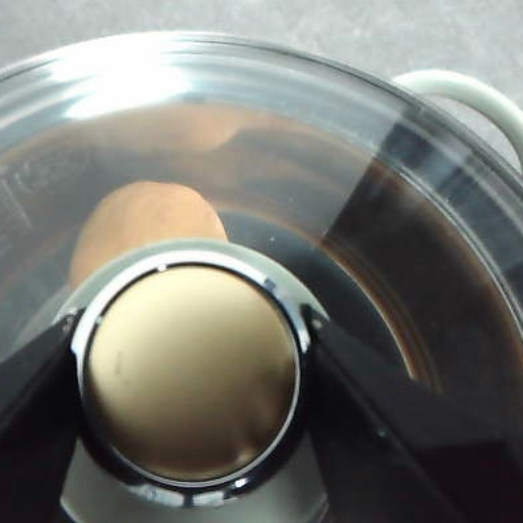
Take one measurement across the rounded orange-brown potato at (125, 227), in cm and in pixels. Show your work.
Real span: about 4.6 cm
Opposite edges: (77, 242), (209, 201)
Apparent span = sqrt((209 - 77)^2 + (242 - 201)^2) = 138 px
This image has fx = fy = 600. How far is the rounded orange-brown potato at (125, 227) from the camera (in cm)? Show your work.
Depth = focal length * real span / apparent span = 600 * 4.6 / 138 = 20.0 cm
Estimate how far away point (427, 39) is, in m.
0.38
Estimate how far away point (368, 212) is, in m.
0.21
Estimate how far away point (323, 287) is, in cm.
21.3
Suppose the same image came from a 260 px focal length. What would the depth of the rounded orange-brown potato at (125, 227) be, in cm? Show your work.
Depth = focal length * real span / apparent span = 260 * 4.6 / 138 = 8.7 cm
